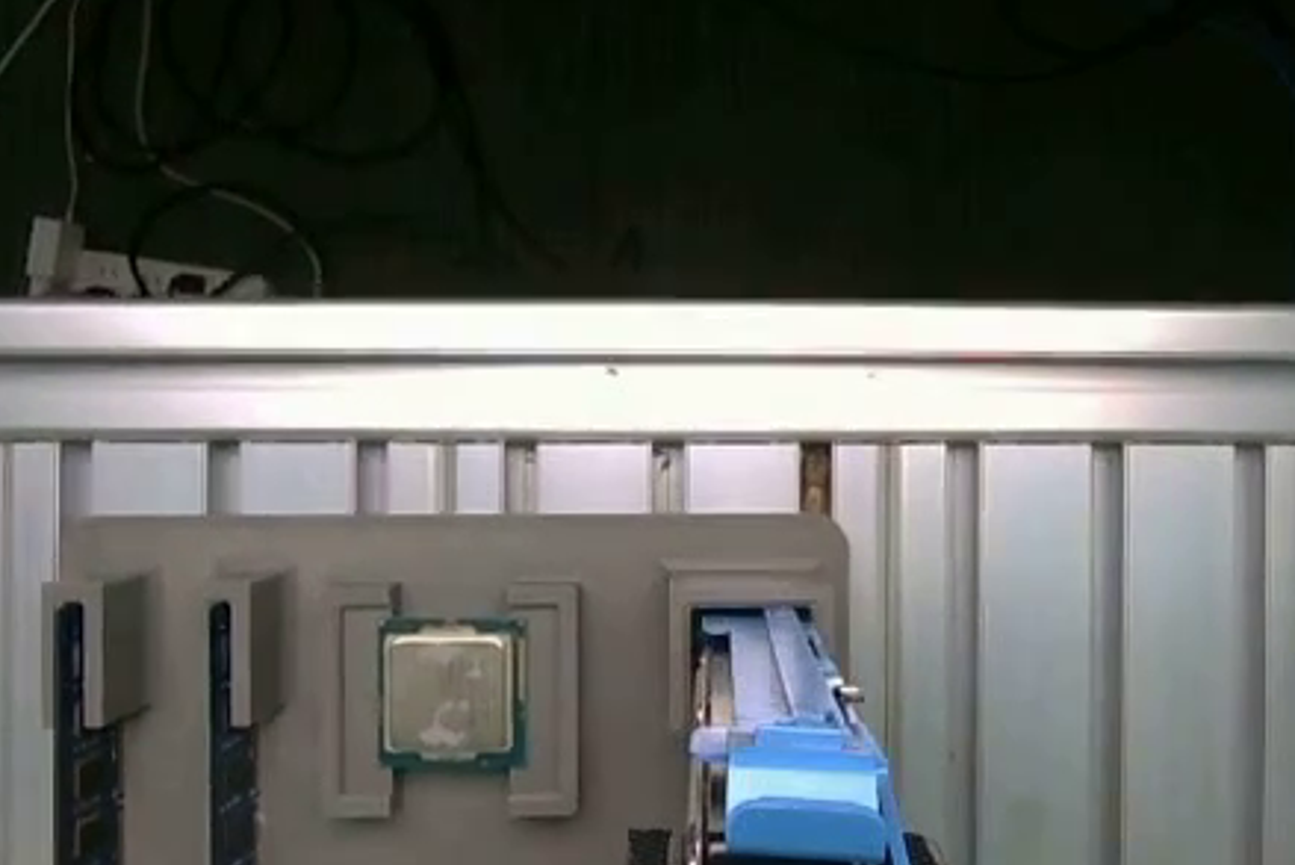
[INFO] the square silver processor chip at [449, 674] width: 1.3 inches
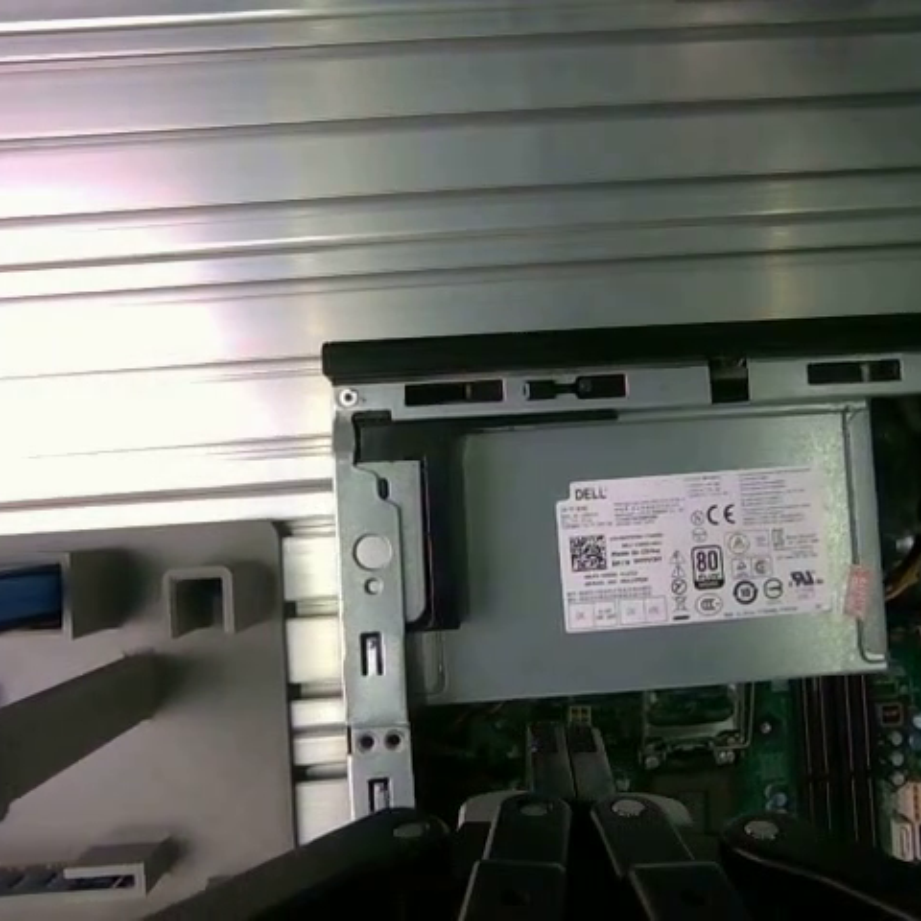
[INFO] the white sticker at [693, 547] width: 1.6 inches
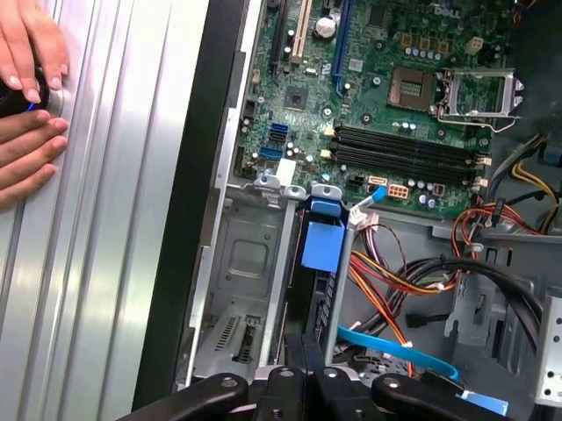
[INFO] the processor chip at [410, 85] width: 1.6 inches
